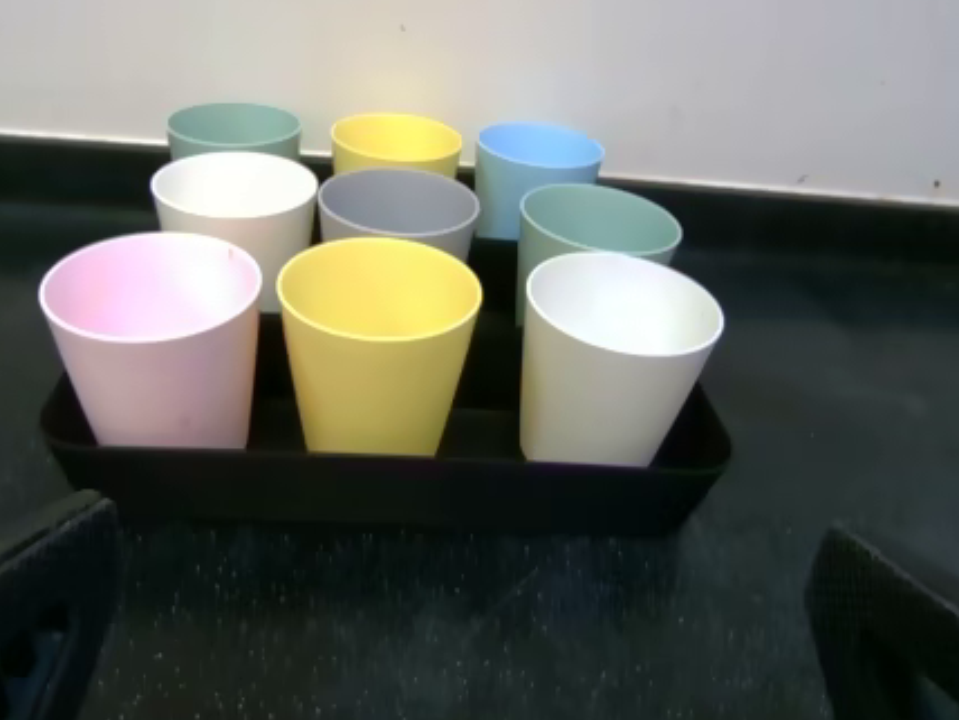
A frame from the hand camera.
Is the tray @ (471, 487) down or up from the yellow cup @ (382, 294) as it appears in the image?
Answer: down
What horizontal direction, left or right, takes the yellow cup @ (382, 294) to the pink cup @ (153, 294) in this picture?
Answer: left
Someone wants to drag the yellow cup @ (382, 294) to the white cup @ (619, 319). Do they drag it right or left in the picture?
Answer: right
Which way must the tray @ (471, 487) move to reach the pink cup @ (153, 294), left or right?
Answer: left
